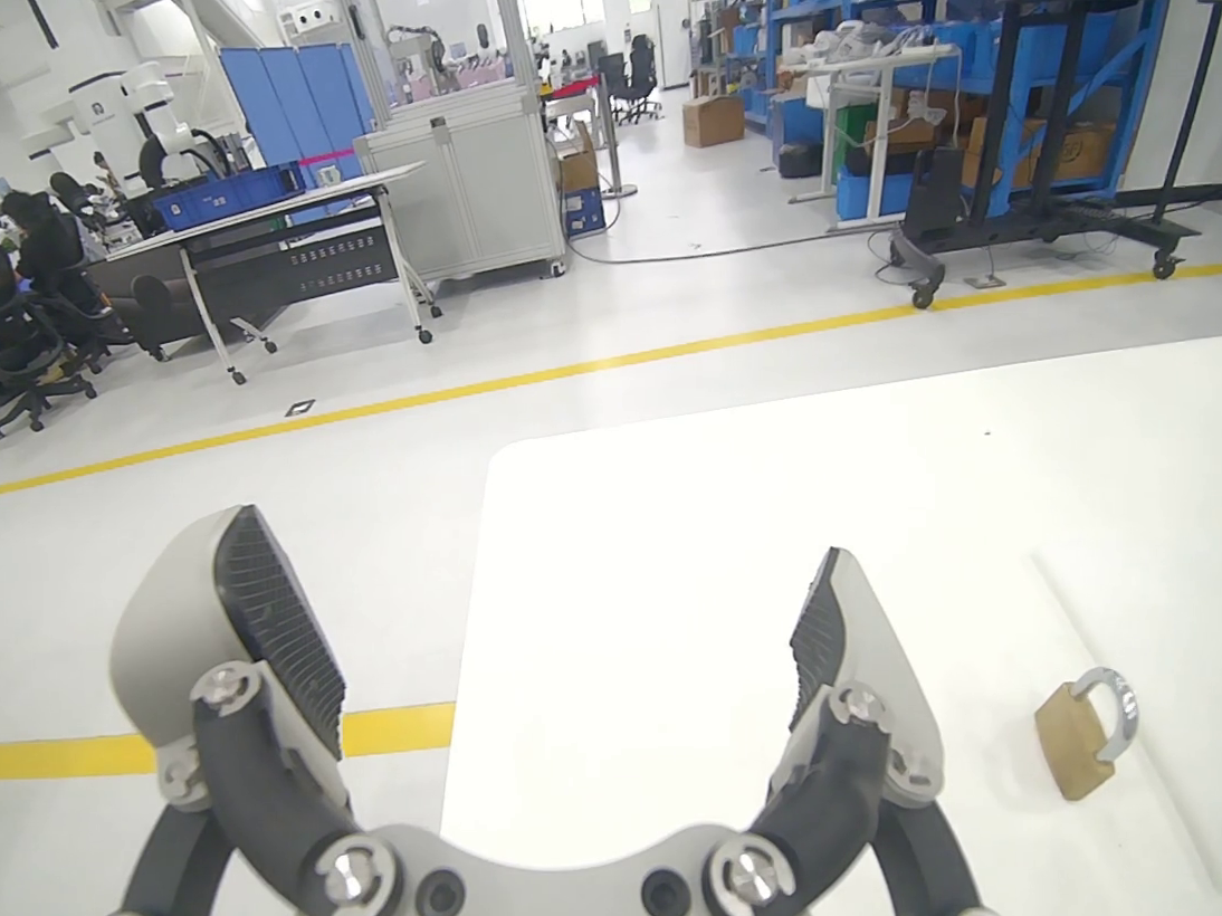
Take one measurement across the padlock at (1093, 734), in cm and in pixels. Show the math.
Actual span ≈ 4.2 cm
Opposite edges: (1066, 683), (1113, 773)
Span in pixels = √((1113 - 1066)² + (773 - 683)²) = 102 px
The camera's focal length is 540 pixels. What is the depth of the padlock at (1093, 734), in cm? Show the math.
Depth = focal length · actual span / span in pixels = 540 · 4.2 / 102 = 22.2 cm
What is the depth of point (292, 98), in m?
3.220
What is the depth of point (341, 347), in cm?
257.4
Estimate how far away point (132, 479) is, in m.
2.021
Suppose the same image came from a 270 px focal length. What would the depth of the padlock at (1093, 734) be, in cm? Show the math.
Depth = focal length · actual span / span in pixels = 270 · 4.2 / 102 = 11.1 cm
